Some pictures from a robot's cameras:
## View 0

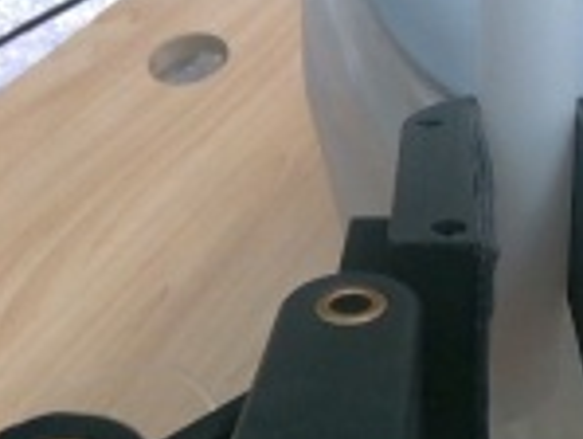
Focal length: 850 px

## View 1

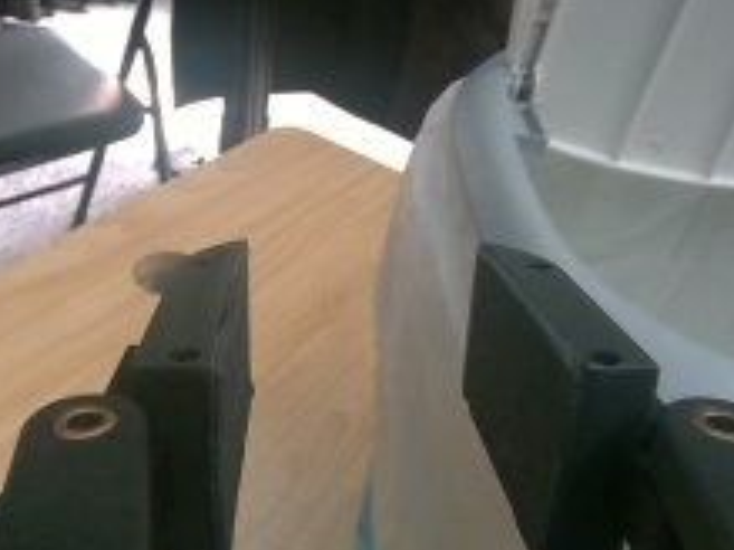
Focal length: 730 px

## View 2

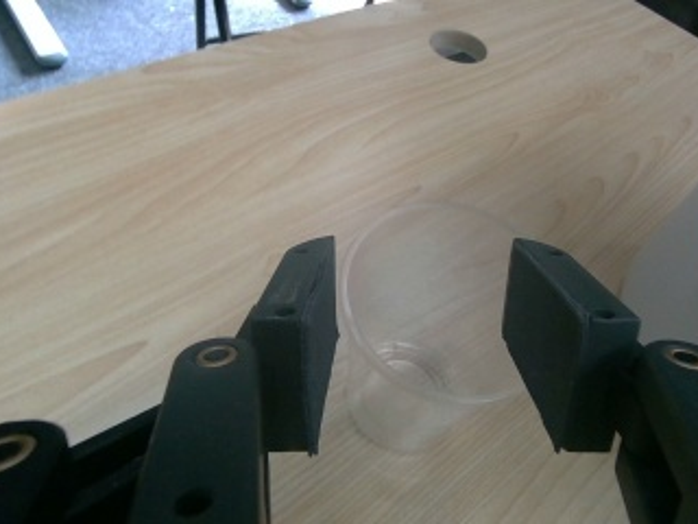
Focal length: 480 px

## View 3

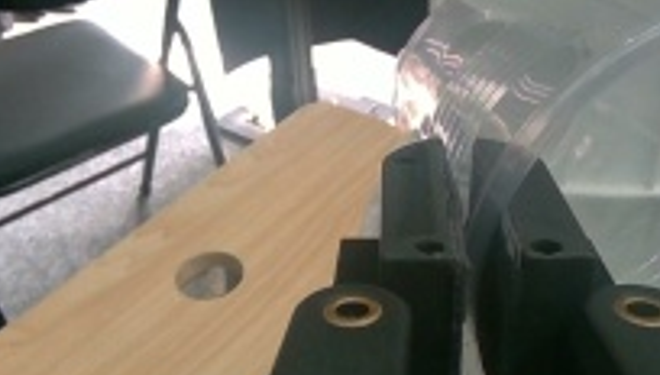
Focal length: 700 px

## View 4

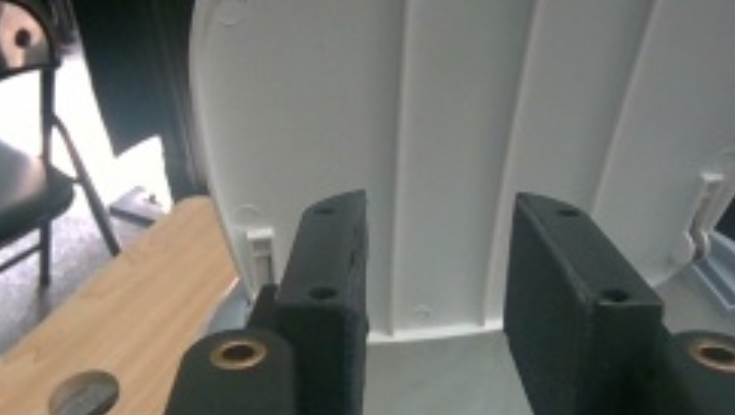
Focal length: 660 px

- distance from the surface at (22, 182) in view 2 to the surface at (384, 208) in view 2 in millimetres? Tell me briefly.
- About 200 mm.
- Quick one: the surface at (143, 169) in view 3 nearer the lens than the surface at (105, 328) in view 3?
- no
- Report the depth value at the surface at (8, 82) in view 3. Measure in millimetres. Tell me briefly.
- Roughly 1089 mm.
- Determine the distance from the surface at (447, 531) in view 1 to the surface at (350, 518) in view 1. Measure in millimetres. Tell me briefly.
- Around 219 mm, point to point.
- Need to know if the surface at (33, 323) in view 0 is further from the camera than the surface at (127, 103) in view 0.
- no
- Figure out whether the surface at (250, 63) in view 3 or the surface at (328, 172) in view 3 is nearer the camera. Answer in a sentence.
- The surface at (328, 172) in view 3 is nearer.
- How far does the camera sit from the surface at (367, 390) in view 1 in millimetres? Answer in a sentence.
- The depth is 452 mm.
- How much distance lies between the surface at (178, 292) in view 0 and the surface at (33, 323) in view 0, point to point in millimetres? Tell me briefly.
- 67 mm or so.
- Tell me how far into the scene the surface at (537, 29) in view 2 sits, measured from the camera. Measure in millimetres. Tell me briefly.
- About 420 mm from the camera.
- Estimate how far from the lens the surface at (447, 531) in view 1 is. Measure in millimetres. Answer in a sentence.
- The camera is 174 mm from the surface at (447, 531) in view 1.
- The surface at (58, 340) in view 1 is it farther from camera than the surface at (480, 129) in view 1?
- yes
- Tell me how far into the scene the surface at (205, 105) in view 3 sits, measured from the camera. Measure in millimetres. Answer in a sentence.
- The camera is 1151 mm from the surface at (205, 105) in view 3.
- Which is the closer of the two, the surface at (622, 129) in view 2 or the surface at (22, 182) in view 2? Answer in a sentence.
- The surface at (22, 182) in view 2 is the nearer one.
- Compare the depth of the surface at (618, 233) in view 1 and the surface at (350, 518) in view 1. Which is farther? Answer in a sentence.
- The surface at (350, 518) in view 1 sits farther back.
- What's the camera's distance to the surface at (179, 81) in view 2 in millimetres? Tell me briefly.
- About 329 mm.
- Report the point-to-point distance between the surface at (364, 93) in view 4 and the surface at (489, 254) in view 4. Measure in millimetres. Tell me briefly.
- Just about 75 mm.
